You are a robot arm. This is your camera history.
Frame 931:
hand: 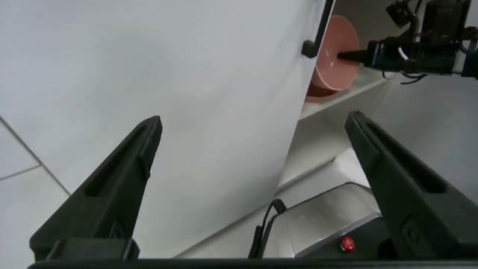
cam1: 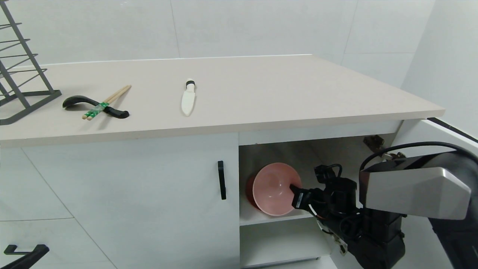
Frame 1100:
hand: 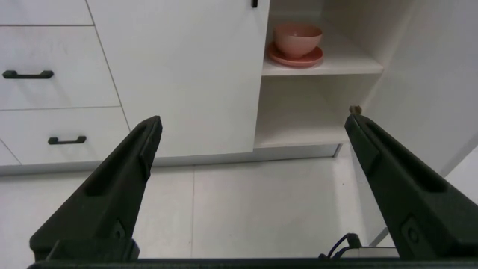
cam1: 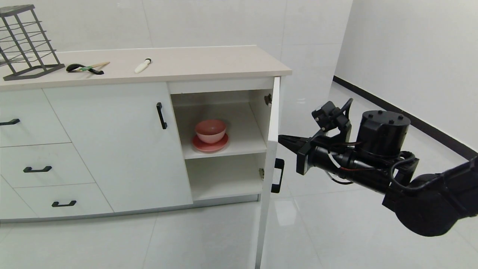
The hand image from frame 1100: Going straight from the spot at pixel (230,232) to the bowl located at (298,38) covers 593 mm.
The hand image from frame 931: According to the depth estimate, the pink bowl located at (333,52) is 542 mm from the camera.
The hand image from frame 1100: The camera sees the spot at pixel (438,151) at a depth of 591 mm.
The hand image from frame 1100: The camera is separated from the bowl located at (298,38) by 662 mm.
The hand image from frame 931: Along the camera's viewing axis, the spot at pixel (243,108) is 340 mm out.
